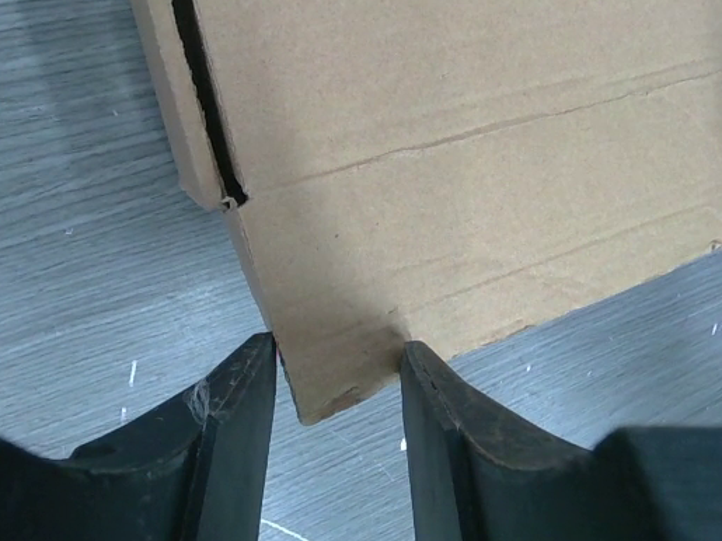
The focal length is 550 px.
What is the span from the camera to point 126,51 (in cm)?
17.3

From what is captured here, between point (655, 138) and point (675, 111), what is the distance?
0.038 feet

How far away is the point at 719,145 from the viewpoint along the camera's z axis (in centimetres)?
18.8

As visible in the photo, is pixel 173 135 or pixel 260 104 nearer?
pixel 260 104

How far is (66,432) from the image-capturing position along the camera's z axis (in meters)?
0.199

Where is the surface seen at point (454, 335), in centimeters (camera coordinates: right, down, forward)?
(2.7, 1.9, 15.9)

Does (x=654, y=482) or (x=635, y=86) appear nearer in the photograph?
(x=654, y=482)

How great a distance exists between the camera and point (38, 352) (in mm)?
186

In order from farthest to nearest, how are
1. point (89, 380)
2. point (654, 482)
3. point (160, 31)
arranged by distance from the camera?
point (89, 380) → point (160, 31) → point (654, 482)

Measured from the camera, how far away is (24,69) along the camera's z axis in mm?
162

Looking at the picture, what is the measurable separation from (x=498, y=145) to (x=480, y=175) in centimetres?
1.0

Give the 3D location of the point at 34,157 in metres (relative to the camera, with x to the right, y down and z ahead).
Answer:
(-0.103, -0.036, 0.169)

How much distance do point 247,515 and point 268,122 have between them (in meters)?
0.089

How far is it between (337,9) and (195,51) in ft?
0.120

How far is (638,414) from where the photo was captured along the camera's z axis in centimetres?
35.8

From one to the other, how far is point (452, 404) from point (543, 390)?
235 millimetres

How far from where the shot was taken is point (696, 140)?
0.183 metres

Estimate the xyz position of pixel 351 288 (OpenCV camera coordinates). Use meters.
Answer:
(-0.003, 0.005, 0.146)

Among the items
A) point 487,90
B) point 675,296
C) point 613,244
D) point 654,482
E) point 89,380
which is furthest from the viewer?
point 675,296

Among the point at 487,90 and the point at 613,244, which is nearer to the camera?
the point at 487,90

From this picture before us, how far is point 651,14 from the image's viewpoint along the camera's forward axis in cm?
17.1

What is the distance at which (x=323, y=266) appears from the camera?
0.469ft

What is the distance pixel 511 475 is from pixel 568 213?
13.0 centimetres
